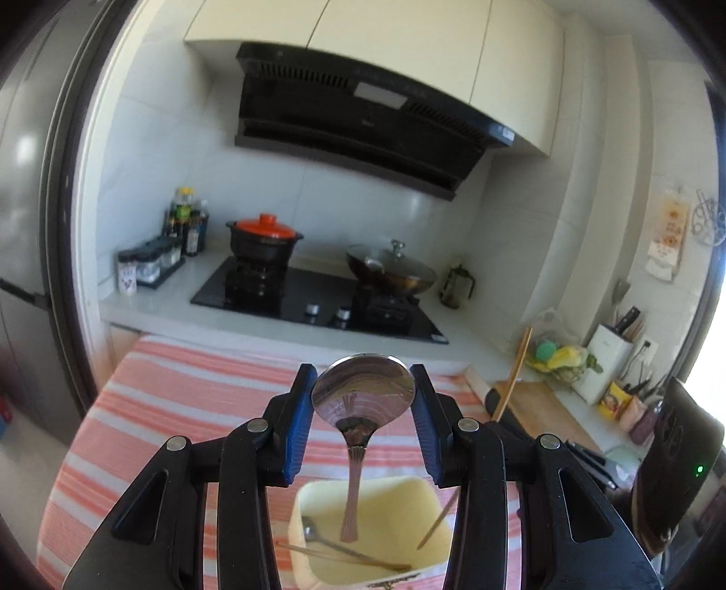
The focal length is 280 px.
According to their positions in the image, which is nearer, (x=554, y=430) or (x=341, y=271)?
(x=554, y=430)

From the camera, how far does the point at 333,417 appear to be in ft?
0.369

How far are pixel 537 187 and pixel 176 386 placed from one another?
4.010 ft

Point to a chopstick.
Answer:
(344, 558)

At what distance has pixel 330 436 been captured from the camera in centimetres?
46.3

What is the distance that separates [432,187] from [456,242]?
1.027 ft

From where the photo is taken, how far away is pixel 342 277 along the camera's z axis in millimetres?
1153

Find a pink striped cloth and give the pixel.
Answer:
(191, 400)

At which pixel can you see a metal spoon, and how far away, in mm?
(363,393), 118 mm

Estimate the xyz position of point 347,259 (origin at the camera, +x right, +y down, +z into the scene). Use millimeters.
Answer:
(-41, -130, 892)

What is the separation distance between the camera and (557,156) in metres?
0.718

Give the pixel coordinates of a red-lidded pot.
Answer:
[266,236]

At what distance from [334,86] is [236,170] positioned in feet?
1.648

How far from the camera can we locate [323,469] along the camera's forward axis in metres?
0.390

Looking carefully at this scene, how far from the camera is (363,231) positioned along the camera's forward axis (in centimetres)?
113.6

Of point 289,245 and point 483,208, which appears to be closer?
point 289,245

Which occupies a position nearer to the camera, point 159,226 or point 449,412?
point 449,412

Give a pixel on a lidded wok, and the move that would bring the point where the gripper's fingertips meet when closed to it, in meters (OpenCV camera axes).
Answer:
[390,272], offset (0.086, -0.113, 0.660)

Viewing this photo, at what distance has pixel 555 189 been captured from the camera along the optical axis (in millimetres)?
739

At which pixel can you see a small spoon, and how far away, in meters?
(313,536), 0.256 meters

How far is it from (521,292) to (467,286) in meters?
0.300

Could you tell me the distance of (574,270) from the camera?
81.6cm

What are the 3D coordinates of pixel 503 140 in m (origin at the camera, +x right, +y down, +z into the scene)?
(0.466, -0.520, 0.720)
